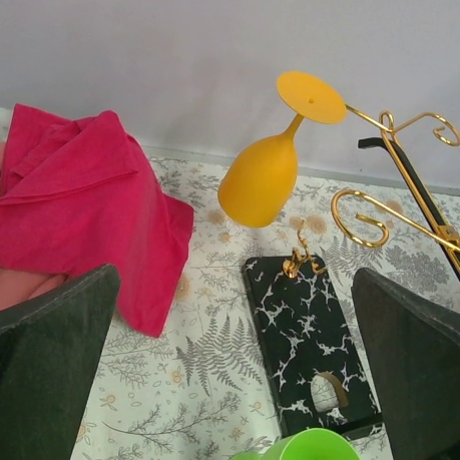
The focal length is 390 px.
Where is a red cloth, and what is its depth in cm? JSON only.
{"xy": [82, 204], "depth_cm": 43.2}
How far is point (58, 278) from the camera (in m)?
0.425
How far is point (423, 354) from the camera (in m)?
0.092
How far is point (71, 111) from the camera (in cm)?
58.3
